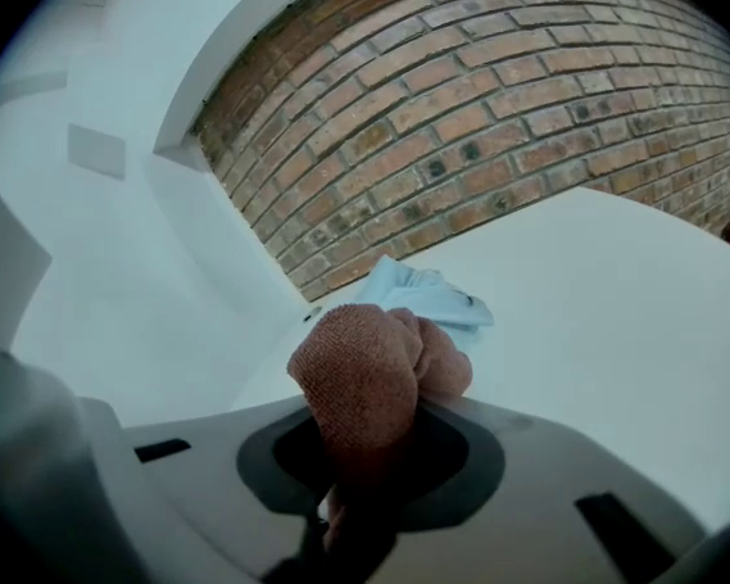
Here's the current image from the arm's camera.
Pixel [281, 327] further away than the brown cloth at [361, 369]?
yes

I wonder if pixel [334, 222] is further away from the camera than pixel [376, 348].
yes

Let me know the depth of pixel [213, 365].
0.369 m

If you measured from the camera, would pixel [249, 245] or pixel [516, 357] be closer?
pixel [516, 357]

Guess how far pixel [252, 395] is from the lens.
0.341 m

